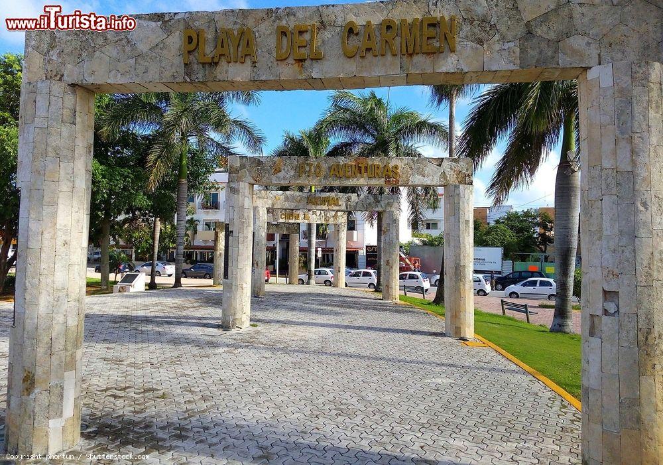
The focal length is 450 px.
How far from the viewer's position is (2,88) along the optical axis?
54.2 ft

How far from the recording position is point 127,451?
452 centimetres

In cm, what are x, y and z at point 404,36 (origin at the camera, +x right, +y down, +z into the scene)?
(72, -191, 439)

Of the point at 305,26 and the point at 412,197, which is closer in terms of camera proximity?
the point at 305,26

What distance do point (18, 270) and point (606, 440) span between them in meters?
5.56

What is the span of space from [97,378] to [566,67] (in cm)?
757

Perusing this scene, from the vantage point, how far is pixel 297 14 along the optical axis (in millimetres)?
4594

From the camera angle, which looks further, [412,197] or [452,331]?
[412,197]

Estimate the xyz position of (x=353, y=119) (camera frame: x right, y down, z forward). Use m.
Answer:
(1.07, -5.47, 21.69)

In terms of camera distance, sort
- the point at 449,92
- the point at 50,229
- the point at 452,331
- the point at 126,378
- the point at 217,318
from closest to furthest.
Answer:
the point at 50,229 < the point at 126,378 < the point at 452,331 < the point at 217,318 < the point at 449,92

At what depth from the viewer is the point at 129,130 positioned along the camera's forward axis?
21.5m

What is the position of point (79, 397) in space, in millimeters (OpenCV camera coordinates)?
(-2616, 1705, 4664)

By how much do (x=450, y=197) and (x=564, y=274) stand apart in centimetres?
461

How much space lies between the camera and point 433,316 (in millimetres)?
14805

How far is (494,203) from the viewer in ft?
44.7

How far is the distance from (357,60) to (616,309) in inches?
128

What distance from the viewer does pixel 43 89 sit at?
456 cm

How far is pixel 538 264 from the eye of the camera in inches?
1359

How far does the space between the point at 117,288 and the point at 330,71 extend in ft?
64.8

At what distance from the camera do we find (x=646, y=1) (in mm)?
3973

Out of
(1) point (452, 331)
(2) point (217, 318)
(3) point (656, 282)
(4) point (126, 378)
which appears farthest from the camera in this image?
(2) point (217, 318)

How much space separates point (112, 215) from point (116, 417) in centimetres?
1813
